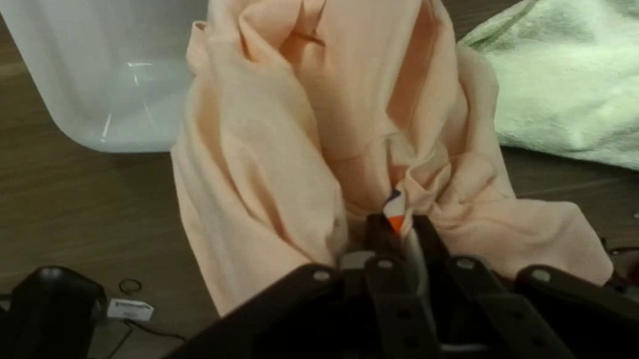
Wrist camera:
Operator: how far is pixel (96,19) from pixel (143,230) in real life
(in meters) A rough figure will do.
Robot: About 0.30m.
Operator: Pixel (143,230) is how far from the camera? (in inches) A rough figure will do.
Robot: About 22in.
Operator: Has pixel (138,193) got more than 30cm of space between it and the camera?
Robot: Yes.
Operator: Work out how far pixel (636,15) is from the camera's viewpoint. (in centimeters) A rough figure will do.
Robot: About 41cm.
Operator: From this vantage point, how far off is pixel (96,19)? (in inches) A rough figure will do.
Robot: About 13in.
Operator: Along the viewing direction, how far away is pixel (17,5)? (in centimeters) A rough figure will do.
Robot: About 27cm.
